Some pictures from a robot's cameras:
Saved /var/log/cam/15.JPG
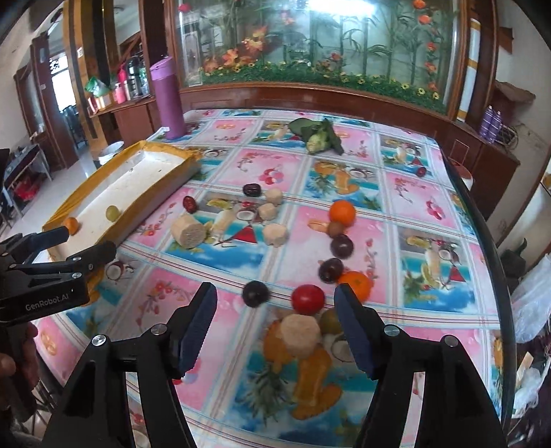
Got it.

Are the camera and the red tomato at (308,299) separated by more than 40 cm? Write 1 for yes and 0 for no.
0
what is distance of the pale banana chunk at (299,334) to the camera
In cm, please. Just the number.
15.7
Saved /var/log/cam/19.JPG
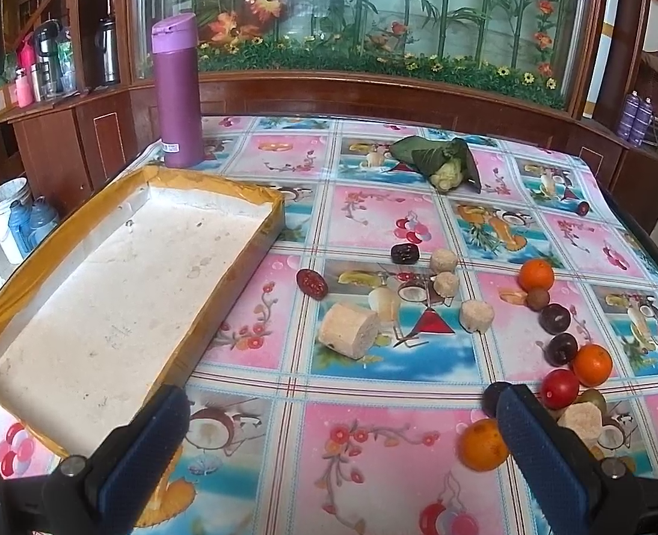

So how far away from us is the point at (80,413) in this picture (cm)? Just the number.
20.0
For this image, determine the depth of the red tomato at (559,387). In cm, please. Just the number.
21.1
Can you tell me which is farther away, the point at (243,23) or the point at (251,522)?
point at (243,23)
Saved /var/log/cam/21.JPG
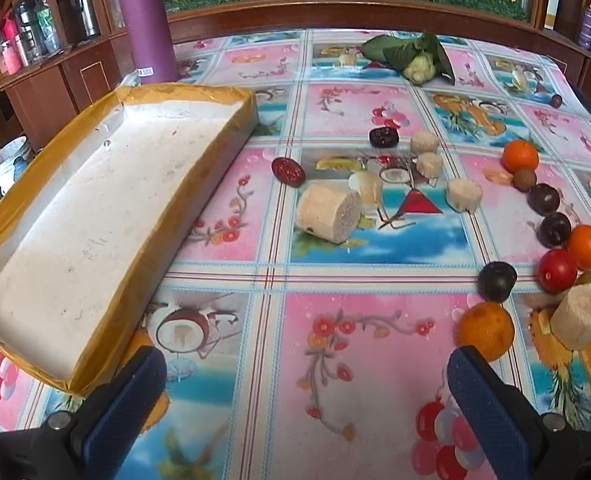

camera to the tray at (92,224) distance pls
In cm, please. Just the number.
25.2
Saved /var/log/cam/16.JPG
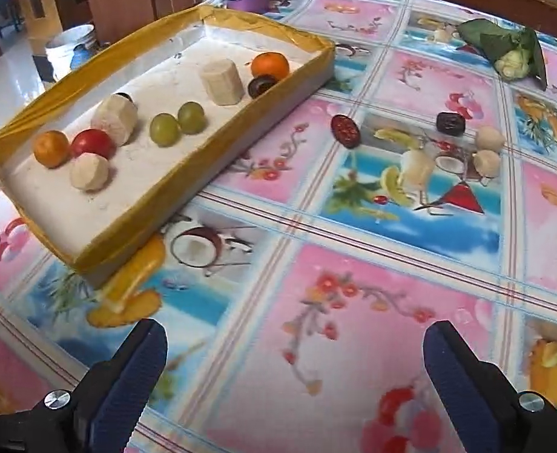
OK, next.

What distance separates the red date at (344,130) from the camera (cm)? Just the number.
27.1
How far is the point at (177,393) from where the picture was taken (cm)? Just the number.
16.5
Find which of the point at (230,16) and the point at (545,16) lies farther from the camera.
point at (545,16)
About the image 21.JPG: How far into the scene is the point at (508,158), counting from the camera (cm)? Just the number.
25.4
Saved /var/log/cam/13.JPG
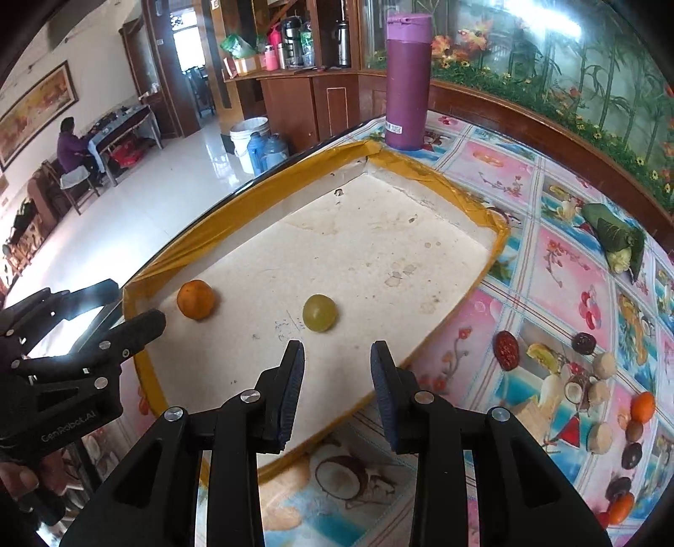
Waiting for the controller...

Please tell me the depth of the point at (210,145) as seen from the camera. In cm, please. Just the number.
229.4
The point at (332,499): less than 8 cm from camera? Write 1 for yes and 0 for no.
0
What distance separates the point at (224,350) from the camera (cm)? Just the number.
18.0
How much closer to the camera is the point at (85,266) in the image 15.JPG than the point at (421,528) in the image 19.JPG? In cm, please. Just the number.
5.2
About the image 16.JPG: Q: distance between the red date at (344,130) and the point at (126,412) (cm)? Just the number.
24.2
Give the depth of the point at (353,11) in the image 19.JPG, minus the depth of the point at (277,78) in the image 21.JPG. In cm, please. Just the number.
68.3
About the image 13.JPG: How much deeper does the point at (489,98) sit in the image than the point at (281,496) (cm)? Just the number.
61.2
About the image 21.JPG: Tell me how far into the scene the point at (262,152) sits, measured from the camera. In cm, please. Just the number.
29.5
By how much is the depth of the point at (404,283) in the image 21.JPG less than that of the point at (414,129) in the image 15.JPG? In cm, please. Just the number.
84.0
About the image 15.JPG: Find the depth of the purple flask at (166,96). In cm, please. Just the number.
42.7
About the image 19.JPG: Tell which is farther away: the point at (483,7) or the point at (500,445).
point at (483,7)
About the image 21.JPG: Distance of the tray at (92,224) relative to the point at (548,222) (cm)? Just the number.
36.3
